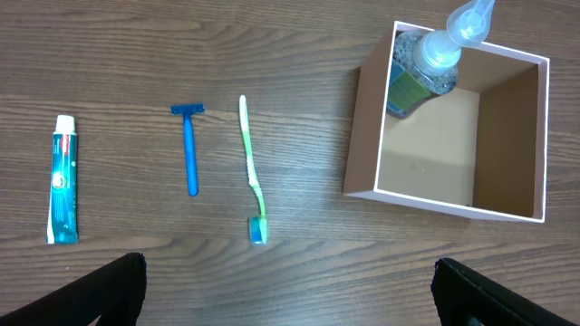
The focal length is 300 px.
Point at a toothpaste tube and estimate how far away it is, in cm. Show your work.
Location: (61, 229)
Endpoints: (62, 115), (62, 243)
Apparent size = 243 − 115 = 128 px
True size ≈ 14.6 cm
Depth = focal length × true size ÷ apparent size = 300 × 14.6 ÷ 128 = 34.2 cm
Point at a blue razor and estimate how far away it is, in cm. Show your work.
Location: (184, 110)
Endpoints: (188, 104), (188, 185)
Apparent size = 185 − 104 = 81 px
True size ≈ 10.1 cm
Depth = focal length × true size ÷ apparent size = 300 × 10.1 ÷ 81 = 37.4 cm
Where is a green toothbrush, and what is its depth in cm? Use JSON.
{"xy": [258, 221], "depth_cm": 35.5}
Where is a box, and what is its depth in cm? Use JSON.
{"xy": [451, 161], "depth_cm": 41.0}
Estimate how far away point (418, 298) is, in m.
0.376
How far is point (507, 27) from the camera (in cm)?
45.6
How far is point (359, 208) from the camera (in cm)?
38.4
